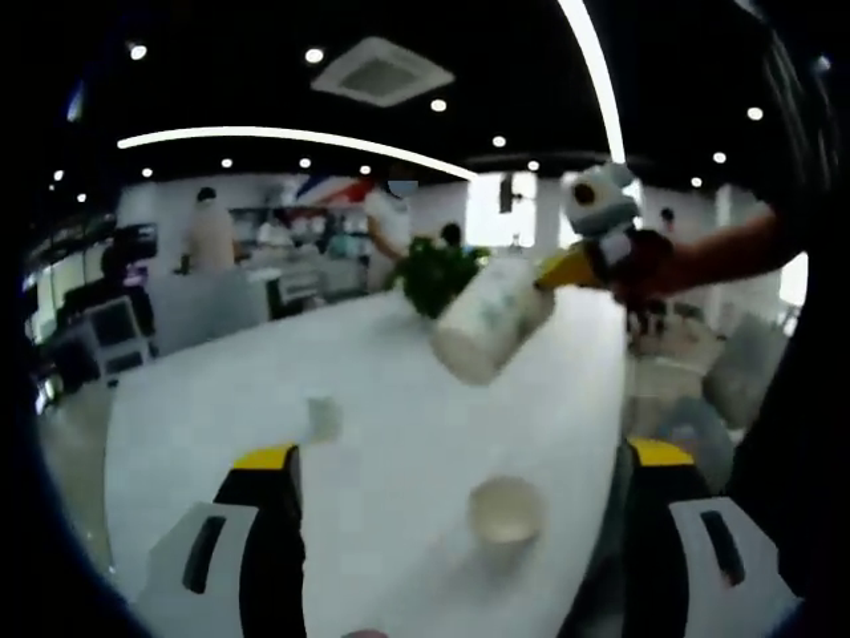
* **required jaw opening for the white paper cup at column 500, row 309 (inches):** 2
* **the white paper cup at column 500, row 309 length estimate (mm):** 94
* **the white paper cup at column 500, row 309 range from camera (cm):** 18
